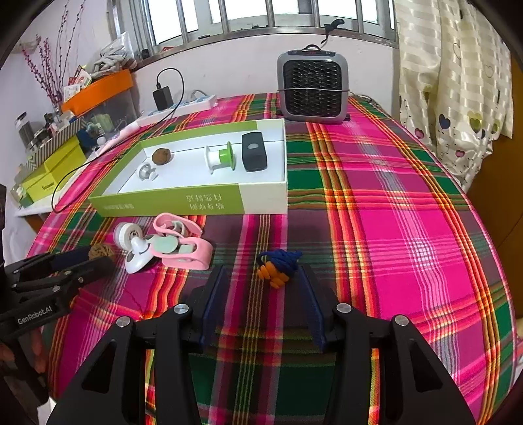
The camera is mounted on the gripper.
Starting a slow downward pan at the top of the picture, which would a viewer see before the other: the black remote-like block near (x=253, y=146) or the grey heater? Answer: the grey heater
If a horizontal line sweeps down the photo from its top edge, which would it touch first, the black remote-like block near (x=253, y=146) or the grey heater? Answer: the grey heater
